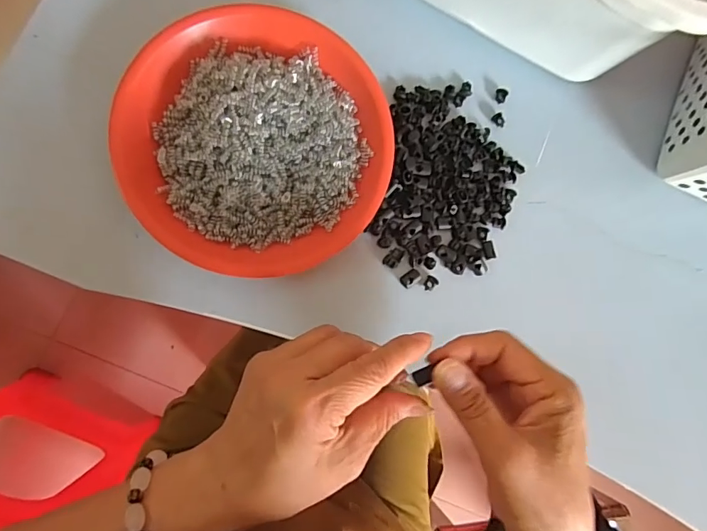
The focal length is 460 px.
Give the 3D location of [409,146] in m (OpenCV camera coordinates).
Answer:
(0.044, -0.095, 0.373)

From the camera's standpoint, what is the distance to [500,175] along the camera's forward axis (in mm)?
385

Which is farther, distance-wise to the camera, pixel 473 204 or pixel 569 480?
pixel 473 204

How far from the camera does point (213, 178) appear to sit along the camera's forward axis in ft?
1.04

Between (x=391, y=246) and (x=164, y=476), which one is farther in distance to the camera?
(x=391, y=246)

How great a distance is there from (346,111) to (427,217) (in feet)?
0.34

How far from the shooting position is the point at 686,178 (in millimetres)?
391

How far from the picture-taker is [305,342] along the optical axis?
250 mm

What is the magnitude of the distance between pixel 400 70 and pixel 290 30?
96 mm

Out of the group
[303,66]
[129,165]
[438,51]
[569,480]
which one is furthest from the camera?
[438,51]

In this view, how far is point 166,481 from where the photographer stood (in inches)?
9.86

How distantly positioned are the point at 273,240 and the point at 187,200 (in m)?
0.07

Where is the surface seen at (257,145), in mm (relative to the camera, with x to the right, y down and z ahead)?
(-67, -83, 316)

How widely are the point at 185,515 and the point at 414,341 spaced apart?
0.15 metres

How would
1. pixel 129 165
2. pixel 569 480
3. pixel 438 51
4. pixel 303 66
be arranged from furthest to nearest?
pixel 438 51 → pixel 303 66 → pixel 129 165 → pixel 569 480

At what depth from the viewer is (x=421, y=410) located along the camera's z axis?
0.868 feet

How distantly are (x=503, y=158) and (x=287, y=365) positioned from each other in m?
0.26

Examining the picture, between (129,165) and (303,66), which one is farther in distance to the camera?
(303,66)

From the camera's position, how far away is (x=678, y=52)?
418mm

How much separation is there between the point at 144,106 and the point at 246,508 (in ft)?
0.89

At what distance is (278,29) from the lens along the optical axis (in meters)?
0.34

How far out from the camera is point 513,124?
392 mm

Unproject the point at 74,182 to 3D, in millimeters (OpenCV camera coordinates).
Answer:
(-207, -62, 328)
